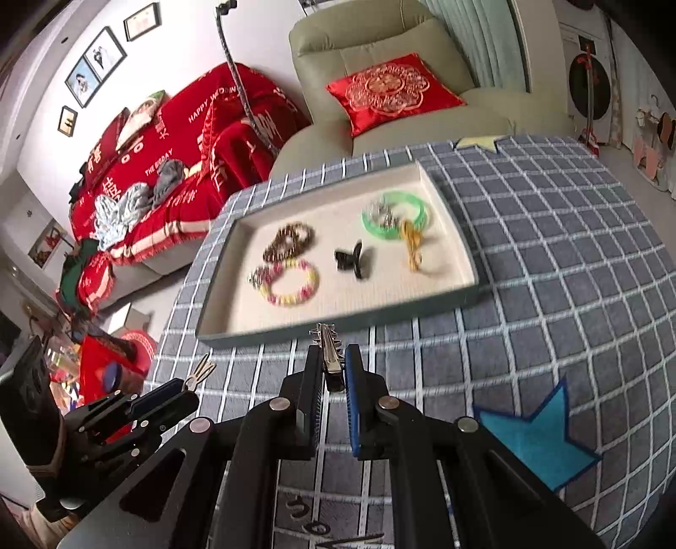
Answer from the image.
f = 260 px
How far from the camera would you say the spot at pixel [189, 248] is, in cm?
Close to 115.2 cm.
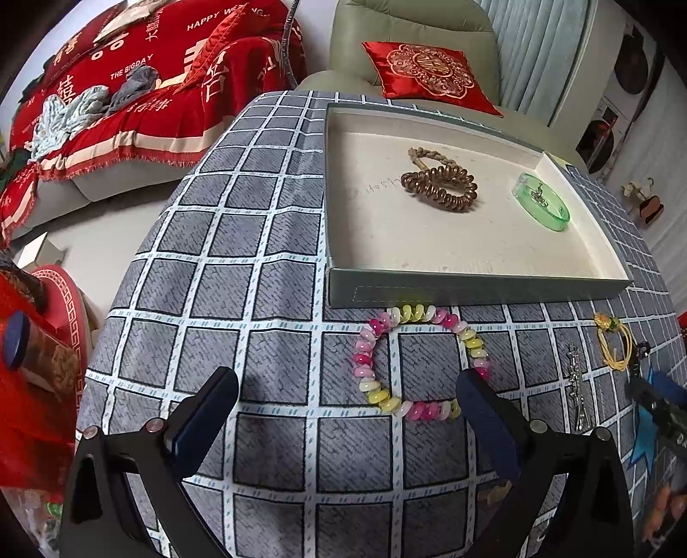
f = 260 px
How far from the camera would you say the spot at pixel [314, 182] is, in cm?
Close to 19.3 cm.
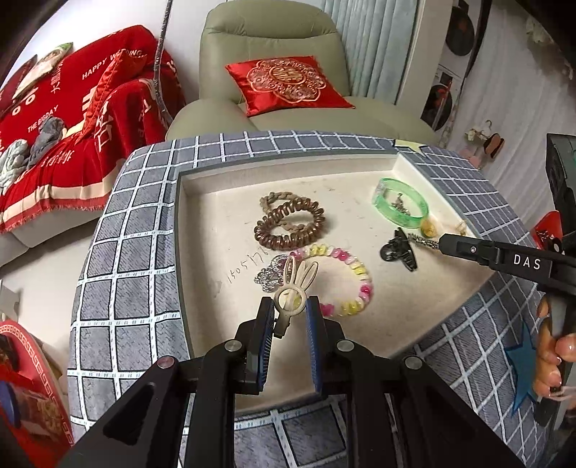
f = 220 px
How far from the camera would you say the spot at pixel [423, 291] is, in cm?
Close to 17.4 cm.
